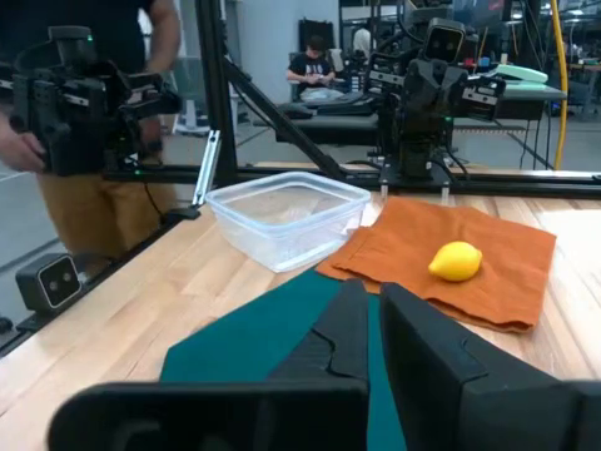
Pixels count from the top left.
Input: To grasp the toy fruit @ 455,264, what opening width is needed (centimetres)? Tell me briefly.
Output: The true width of the toy fruit @ 455,264 is 4.6 cm.
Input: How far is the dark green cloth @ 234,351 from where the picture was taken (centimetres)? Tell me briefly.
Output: The camera sees the dark green cloth @ 234,351 at a depth of 35.1 cm.
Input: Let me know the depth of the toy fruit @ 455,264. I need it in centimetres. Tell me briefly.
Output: Measured from the camera, the toy fruit @ 455,264 is 43.6 cm away.
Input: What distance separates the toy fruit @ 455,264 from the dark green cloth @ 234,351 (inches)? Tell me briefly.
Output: The Euclidean distance from the toy fruit @ 455,264 to the dark green cloth @ 234,351 measures 9.6 in.
